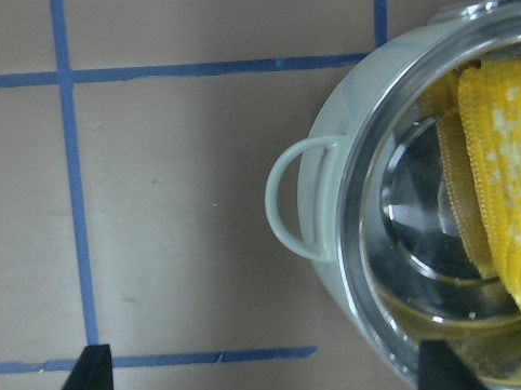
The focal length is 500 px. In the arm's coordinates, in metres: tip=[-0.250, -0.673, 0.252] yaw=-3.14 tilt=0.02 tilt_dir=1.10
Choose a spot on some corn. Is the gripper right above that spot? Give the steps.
Corn: pixel (504, 96)
Spot straight below the gripper: (240, 208)
Error right in the image ≈ 0.167 m
Error up in the image ≈ 0.087 m
Image right, in the arm's axes = (cos(yaw), sin(yaw)) = (cos(-3.14), sin(-3.14)) = (-1.000, -0.002)
Image up, in the arm's axes = (-sin(yaw), cos(yaw)) = (0.002, -1.000)
Move = error right * image right + error up * image up = 0.167 * (-1.000, -0.002) + 0.087 * (0.002, -1.000) = (-0.167, -0.087) m
New position = tip + move = (-0.250, -0.673) + (-0.167, -0.087) = (-0.417, -0.760) m
Length of the move = sqrt((-0.167)^2 + (-0.087)^2) = 0.188 m
Lined up (within 0.02 m)? 0.188 >= 0.02, so no
